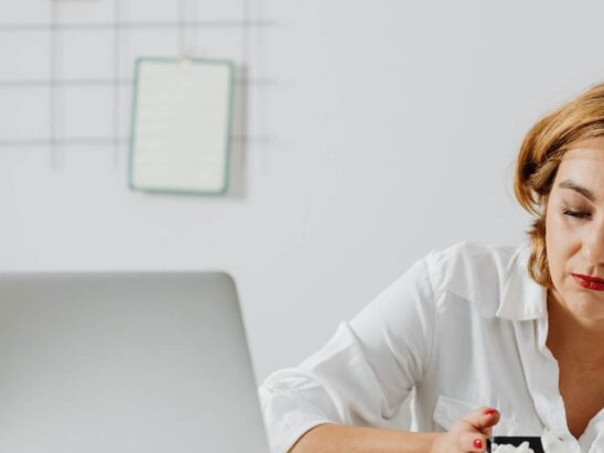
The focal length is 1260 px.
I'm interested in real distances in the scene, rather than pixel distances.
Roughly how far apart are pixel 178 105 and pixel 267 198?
0.27 metres

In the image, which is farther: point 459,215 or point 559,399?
point 459,215

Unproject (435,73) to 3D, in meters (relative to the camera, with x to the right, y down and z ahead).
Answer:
(0.28, -0.32, 2.61)

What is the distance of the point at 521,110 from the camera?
2589mm

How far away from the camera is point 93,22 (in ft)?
8.91

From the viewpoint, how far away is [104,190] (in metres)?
2.70

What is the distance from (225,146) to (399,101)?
14.8 inches

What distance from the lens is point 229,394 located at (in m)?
0.87

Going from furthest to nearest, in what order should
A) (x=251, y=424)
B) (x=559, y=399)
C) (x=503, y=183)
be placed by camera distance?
(x=503, y=183) → (x=559, y=399) → (x=251, y=424)

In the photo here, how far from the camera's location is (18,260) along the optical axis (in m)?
2.72

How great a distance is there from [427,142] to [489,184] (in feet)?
0.51

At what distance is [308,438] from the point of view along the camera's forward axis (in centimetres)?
130

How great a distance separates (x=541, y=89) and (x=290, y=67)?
1.73 ft

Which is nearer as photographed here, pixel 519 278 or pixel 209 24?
pixel 519 278

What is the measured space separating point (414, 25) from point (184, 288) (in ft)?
6.05

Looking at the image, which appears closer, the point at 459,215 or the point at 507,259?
the point at 507,259

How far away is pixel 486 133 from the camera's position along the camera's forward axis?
260cm

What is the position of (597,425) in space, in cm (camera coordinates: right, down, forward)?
(36, 25, 154)

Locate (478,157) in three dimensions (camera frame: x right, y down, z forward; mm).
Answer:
(367, -144, 2600)

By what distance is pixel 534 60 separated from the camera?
8.49 ft

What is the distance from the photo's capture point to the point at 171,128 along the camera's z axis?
267 centimetres

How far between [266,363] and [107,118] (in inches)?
24.5

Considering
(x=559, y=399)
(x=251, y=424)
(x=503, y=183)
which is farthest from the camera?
(x=503, y=183)
